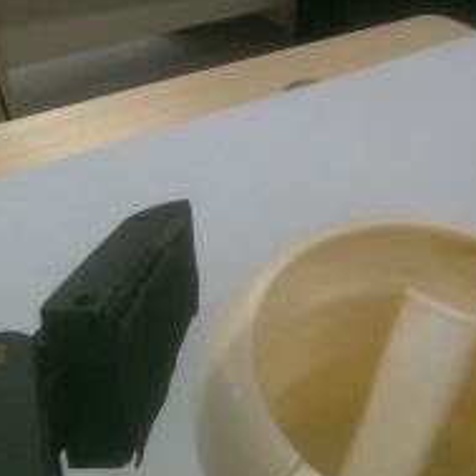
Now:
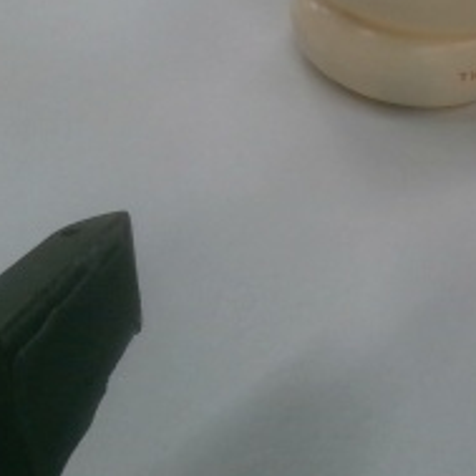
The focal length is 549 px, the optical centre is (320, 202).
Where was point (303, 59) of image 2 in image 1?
out of view
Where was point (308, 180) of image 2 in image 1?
out of view
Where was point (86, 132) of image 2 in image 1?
out of view
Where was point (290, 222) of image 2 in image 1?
out of view
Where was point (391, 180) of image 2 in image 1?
out of view
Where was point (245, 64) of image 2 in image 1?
out of view
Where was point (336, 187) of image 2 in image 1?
out of view
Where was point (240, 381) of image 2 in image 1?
out of view
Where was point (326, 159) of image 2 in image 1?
out of view
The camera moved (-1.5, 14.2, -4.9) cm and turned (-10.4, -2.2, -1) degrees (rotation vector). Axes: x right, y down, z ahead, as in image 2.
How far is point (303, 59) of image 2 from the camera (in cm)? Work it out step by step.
Same point in image 1: out of view, so can't triangulate
Depth: about 23.6 cm
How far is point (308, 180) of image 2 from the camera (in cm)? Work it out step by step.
Same point in image 1: out of view, so can't triangulate
Depth: about 19.0 cm
